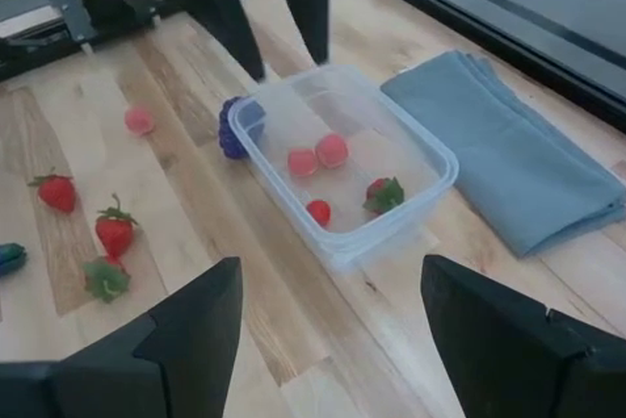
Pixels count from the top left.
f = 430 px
> Can you see if the red strawberry @ (57, 191) is left of the fingertips?
yes
> Tell me if the tool tip is pointed at the pink fruit @ (333, 151) with no more than 3 cm of miss.
no
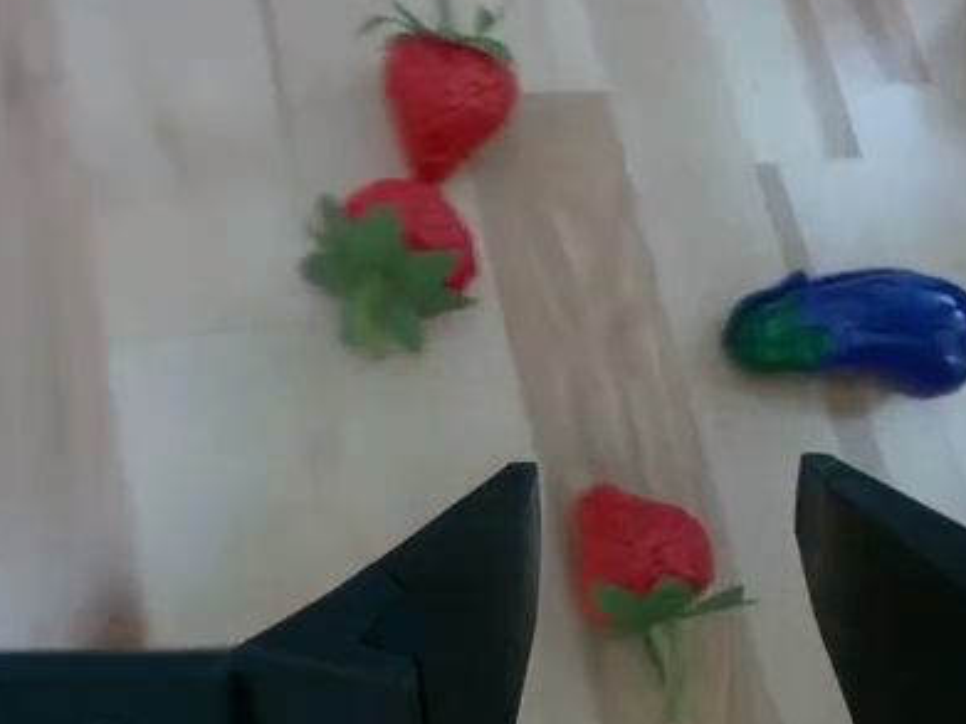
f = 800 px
> Can you see if the red strawberry @ (431, 223) is left of the fingertips?
yes
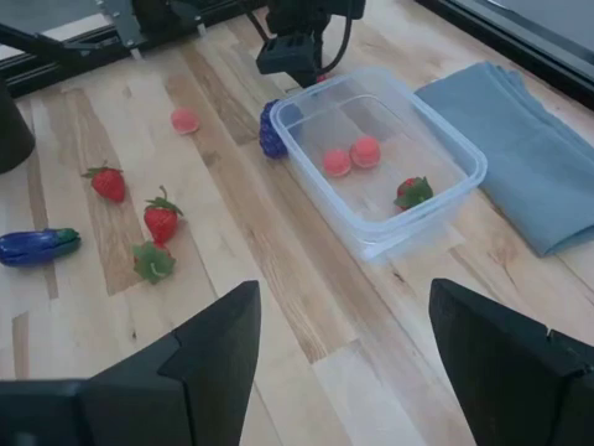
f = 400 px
> Can you see if the strawberry @ (162, 212) is left of the fingertips?
yes
